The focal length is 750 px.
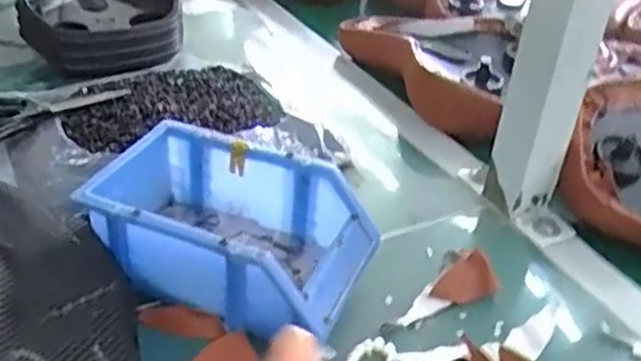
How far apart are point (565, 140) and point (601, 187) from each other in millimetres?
46

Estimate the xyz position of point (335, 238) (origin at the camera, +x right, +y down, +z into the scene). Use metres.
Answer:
(0.010, 0.041, 0.527)

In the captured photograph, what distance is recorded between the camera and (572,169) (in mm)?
607

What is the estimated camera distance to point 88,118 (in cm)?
66.5

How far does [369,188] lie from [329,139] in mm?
58

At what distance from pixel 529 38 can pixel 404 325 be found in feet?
0.760

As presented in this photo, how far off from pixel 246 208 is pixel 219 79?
230 millimetres

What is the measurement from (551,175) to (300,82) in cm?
31.5

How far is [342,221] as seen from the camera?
0.530m

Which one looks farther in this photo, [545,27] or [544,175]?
[544,175]

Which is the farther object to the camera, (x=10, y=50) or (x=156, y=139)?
(x=10, y=50)

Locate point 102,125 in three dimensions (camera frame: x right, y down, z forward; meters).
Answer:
(-0.191, -0.048, 0.647)

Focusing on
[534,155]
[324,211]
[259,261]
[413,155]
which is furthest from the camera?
[413,155]

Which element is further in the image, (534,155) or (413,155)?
(413,155)

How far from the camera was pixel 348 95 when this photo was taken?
0.836m

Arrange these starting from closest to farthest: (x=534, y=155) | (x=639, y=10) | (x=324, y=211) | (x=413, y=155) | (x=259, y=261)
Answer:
(x=259, y=261) → (x=324, y=211) → (x=534, y=155) → (x=413, y=155) → (x=639, y=10)

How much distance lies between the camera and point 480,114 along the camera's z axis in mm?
768

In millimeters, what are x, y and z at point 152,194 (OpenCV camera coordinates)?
(-131, 11, 577)

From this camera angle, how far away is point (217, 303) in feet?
1.594

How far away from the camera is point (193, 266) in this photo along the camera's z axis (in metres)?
0.470

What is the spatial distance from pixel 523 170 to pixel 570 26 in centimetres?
11.9

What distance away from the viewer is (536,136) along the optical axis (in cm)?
58.2

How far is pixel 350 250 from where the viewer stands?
0.512 metres
